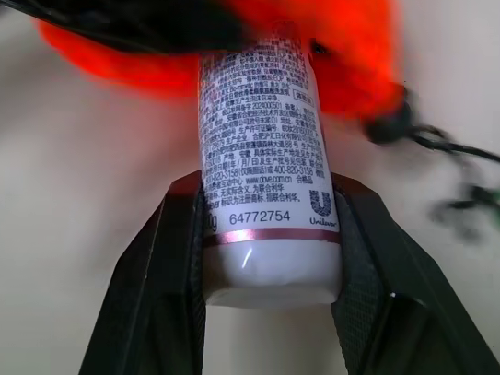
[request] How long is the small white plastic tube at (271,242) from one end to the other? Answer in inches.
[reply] 2.3
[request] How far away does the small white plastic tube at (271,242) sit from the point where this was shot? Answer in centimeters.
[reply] 6.6
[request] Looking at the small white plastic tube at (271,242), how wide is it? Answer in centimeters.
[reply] 2.7
